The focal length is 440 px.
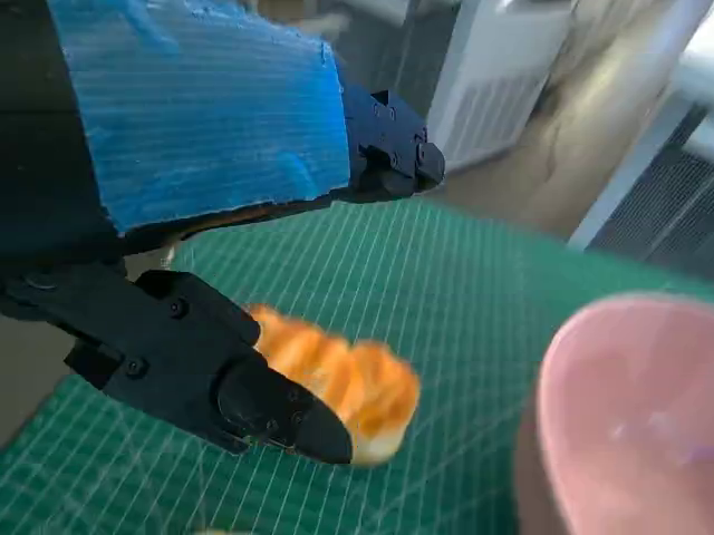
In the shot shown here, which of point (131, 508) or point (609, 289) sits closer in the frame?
point (131, 508)

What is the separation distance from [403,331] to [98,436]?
0.600 feet

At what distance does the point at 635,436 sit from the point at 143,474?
0.872ft

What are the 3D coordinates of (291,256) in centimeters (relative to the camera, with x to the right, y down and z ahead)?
(-4.7, -1.0, 32.1)

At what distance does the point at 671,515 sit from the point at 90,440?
11.73 inches

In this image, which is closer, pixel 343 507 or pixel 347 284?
pixel 343 507

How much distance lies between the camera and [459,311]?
0.32 meters

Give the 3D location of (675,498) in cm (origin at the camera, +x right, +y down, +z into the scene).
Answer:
(17.1, 12.2, 23.2)

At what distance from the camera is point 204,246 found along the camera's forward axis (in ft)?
1.02

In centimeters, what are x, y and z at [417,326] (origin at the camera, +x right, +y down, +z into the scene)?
(4.3, 3.8, 30.0)

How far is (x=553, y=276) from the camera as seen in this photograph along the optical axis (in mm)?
360

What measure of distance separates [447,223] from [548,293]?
0.10 meters

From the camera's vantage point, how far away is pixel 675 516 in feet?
0.74

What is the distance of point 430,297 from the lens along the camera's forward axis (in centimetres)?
32.1

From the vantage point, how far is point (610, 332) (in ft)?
0.76

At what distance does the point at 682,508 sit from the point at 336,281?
0.24m

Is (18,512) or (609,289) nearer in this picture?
(18,512)

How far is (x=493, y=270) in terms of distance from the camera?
1.154 feet

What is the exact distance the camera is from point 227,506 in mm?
203

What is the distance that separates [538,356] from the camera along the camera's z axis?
0.30 metres

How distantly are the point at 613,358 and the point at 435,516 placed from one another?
12.9 centimetres
